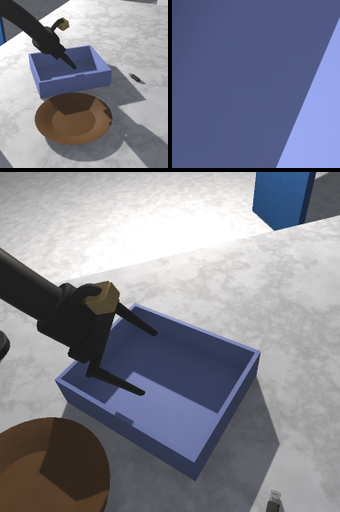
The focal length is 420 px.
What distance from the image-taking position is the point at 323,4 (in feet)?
0.723

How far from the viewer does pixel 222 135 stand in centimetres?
21.4

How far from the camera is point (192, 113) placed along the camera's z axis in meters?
0.221

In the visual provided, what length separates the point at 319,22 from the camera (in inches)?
8.59

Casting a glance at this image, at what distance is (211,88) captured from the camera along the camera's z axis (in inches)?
8.75
